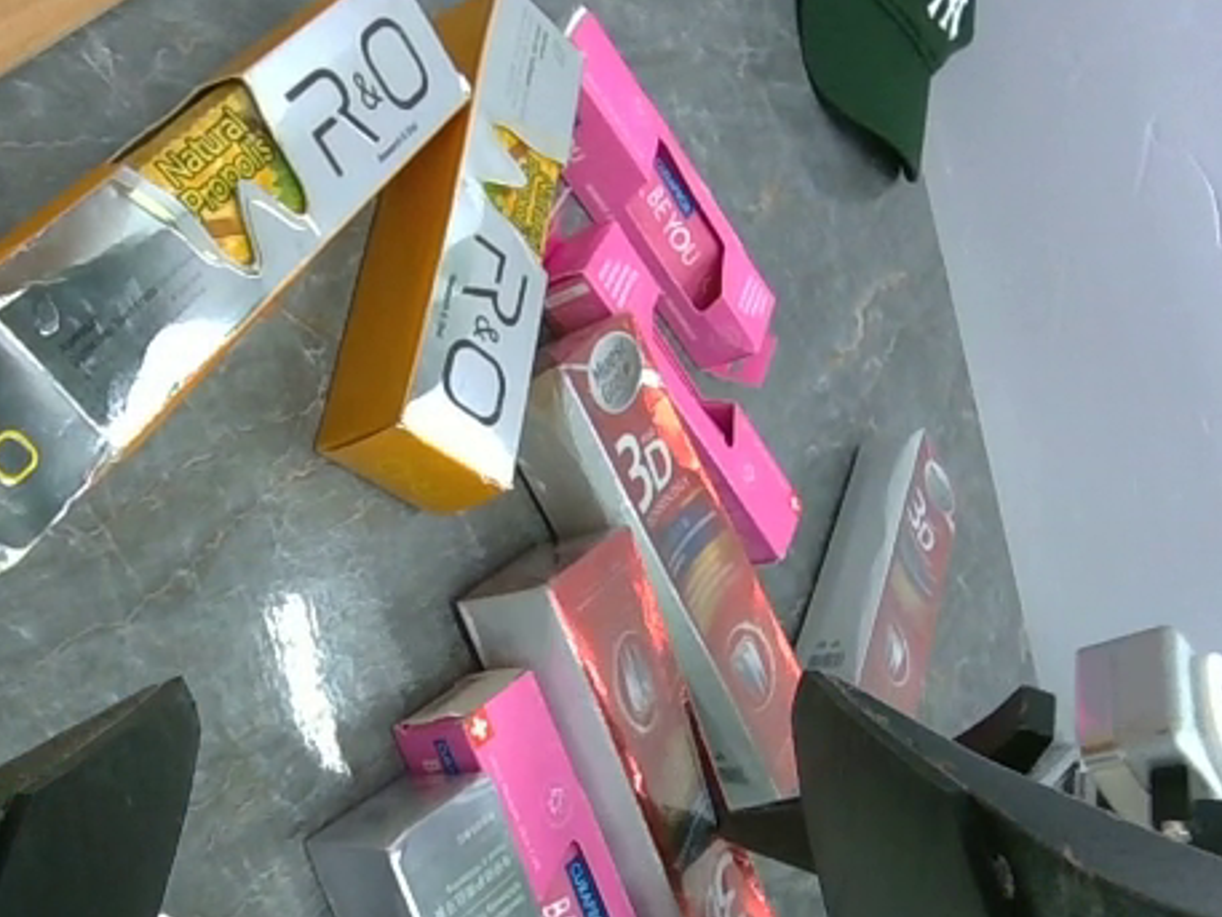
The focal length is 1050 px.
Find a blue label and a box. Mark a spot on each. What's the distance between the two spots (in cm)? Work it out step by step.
Blue label: at (584, 886), depth ~ 33.9 cm
Box: at (437, 356), depth ~ 31.2 cm
Gap in the image plane ~ 17.2 cm
Depth gap = 33.9 - 31.2 = 2.7 cm
Distance = sqrt(gap in the image plane**2 + depth gap**2) = sqrt(17.2**2 + 2.7**2) = 17.4 cm
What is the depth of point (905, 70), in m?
0.66
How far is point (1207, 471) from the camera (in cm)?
71.1
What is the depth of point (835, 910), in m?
0.13
